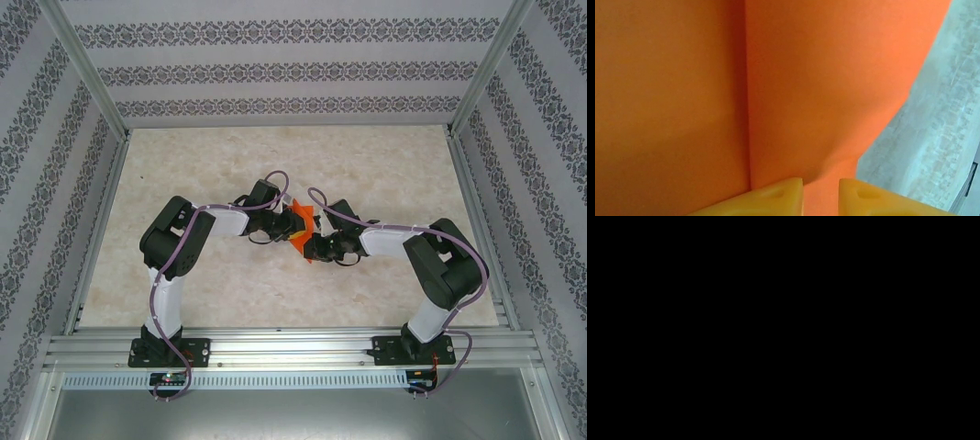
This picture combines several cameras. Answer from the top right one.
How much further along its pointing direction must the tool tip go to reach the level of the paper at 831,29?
14 millimetres
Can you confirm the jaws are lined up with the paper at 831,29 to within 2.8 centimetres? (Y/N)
N
